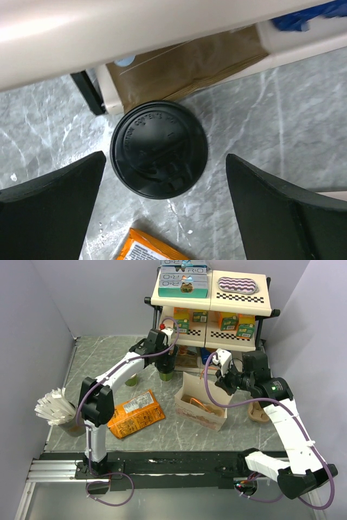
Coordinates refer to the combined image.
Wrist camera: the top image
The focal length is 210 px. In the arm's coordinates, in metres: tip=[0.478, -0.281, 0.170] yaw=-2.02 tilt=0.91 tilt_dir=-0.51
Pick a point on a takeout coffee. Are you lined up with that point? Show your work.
Takeout coffee: pixel (158, 142)
Going straight down, the gripper lands at: (163, 152)
Gap right in the picture ~ -0.004 m
Gap up in the picture ~ 0.009 m
Picture right, in the arm's axes = (cos(yaw), sin(yaw)) = (cos(-2.02), sin(-2.02)) = (-0.434, -0.901)
Picture up, in the arm's axes = (-sin(yaw), cos(yaw)) = (0.901, -0.434)
Move = gap right * picture right + gap up * picture up = -0.004 * (-0.434, -0.901) + 0.009 * (0.901, -0.434) = (0.010, 0.000) m
Target = tip + move = (0.478, -0.281) + (0.010, 0.000) = (0.488, -0.281) m
Length of the move = sqrt(0.010**2 + 0.000**2) = 0.010 m
Lined up (within 0.02 m)? 0.010 < 0.02, so yes
